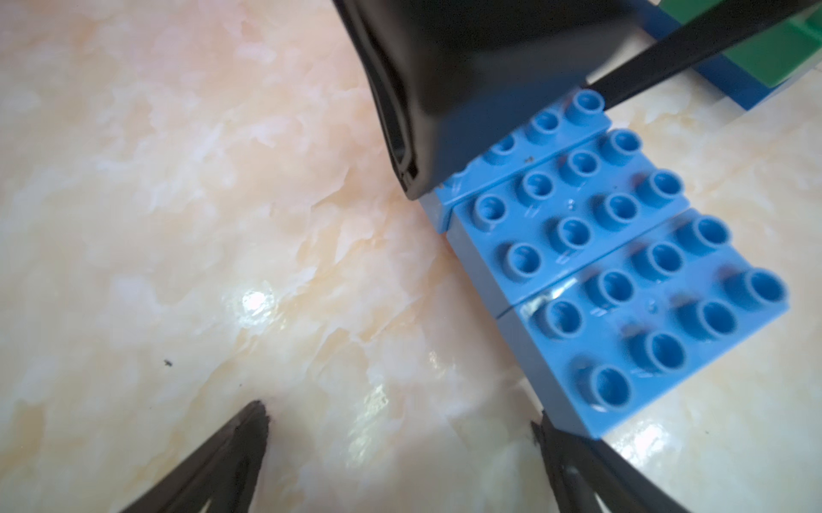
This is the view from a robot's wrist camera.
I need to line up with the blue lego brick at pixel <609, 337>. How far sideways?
Right 0.047m

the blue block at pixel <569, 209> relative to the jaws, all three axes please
Right 0.045m, up 0.062m, forward 0.013m

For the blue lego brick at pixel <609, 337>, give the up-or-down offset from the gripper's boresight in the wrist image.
Up 0.041m

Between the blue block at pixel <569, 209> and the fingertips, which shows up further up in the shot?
The blue block at pixel <569, 209>

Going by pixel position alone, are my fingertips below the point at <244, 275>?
Yes

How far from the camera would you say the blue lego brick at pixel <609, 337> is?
0.066m

